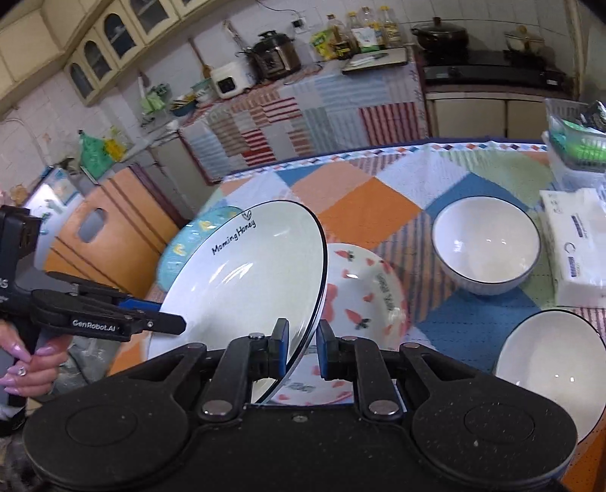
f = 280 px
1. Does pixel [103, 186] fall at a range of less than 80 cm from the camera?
Yes.
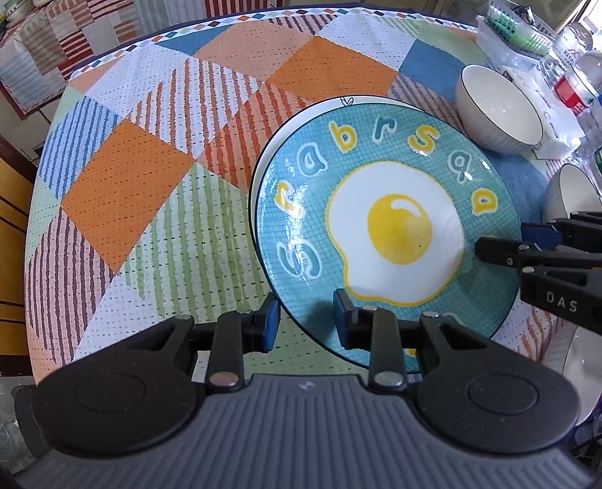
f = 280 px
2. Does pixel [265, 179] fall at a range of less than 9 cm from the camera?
No.
